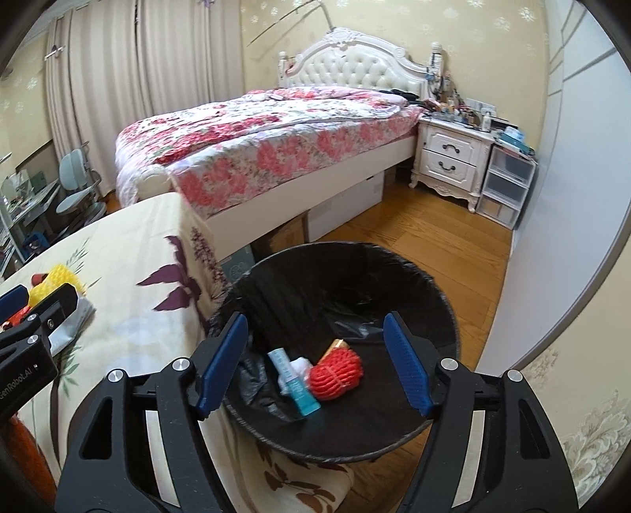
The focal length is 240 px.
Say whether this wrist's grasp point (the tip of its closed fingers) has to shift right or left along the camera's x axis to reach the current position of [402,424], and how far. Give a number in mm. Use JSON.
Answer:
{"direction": "right", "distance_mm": 77}

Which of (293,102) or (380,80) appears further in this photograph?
(380,80)

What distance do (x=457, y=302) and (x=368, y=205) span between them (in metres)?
0.79

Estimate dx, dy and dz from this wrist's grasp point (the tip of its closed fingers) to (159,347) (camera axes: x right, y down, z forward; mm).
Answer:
(-123, 35, 21)

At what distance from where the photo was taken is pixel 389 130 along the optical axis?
3.888 ft

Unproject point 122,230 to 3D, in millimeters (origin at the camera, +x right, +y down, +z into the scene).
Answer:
(-284, -35, 271)

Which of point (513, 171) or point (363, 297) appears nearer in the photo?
point (363, 297)

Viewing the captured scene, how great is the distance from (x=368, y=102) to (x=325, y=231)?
2.731ft

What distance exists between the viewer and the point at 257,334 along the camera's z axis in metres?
0.29

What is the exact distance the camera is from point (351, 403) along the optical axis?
24.9 cm

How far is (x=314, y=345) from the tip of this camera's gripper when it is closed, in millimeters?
227

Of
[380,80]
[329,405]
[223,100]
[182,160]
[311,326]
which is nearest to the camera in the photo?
[329,405]

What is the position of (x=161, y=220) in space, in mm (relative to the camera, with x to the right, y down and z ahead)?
(-216, -48, 286)

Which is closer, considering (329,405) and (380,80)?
(329,405)

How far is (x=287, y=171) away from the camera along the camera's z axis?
32.67 inches

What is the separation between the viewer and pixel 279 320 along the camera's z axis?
314 millimetres

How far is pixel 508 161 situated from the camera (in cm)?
111.6

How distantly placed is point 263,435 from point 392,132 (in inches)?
56.54

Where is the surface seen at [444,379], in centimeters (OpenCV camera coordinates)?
(4.3, 4.2, 6.7)

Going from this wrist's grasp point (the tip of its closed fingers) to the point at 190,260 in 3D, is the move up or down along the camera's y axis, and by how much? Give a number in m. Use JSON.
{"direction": "up", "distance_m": 0.030}

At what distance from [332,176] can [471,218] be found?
1.04 metres

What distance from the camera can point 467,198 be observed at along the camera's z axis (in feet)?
4.63

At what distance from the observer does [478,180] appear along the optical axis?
4.239 feet

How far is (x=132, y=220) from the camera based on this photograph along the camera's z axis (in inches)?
11.48

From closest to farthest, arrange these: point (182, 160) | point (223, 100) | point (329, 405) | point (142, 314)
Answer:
point (142, 314) < point (329, 405) < point (182, 160) < point (223, 100)

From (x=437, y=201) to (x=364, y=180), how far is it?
0.64 m

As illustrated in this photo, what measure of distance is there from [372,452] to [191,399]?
15.8 cm
